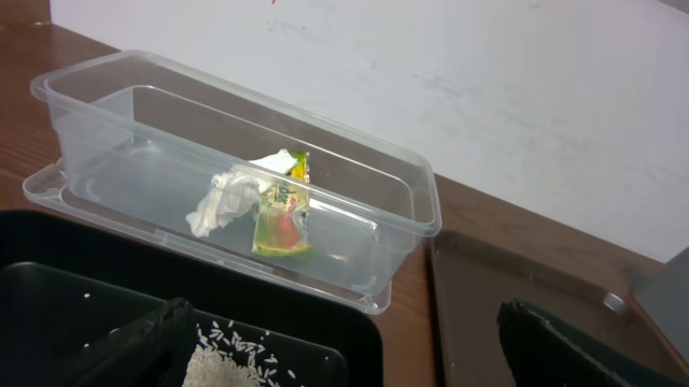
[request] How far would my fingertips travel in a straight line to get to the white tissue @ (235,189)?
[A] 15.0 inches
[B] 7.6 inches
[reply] [B]
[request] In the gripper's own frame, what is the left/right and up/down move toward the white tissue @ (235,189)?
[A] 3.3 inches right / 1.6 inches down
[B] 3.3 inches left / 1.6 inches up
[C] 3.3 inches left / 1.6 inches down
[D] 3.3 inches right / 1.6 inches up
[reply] [C]
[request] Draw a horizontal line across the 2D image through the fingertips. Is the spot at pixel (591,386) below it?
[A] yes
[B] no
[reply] [A]
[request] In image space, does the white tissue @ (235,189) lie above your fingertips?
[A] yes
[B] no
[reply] [A]
